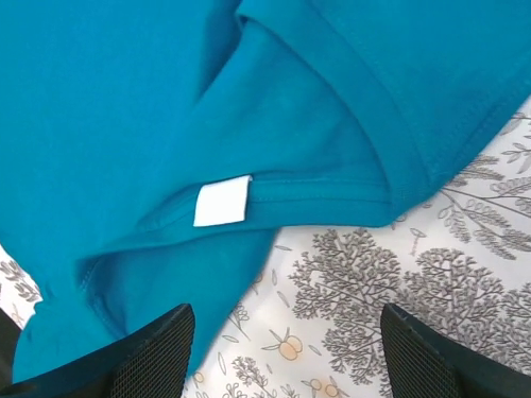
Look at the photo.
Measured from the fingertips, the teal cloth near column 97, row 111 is 7.1 inches away.
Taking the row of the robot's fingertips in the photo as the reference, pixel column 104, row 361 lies below it.
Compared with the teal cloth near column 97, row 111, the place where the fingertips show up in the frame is lower.
